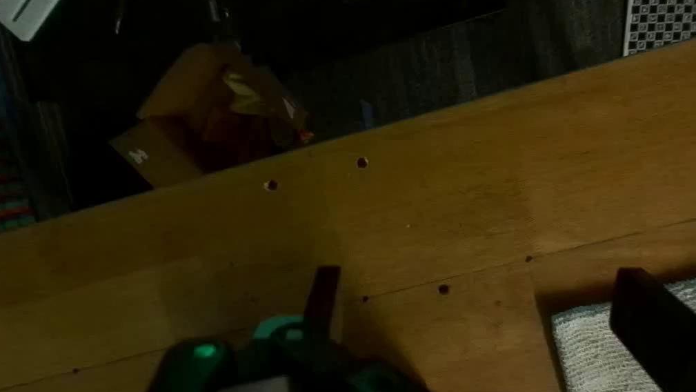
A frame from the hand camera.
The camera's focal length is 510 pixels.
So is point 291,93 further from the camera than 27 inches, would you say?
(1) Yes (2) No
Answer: (1)
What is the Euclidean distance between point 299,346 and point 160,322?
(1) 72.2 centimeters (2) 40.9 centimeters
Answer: (2)
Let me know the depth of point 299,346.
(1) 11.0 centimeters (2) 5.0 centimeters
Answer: (1)
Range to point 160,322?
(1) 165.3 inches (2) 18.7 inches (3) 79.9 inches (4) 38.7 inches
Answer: (2)
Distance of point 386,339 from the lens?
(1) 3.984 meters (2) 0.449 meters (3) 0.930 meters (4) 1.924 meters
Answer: (2)
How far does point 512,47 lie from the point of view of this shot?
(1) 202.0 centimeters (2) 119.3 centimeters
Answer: (2)
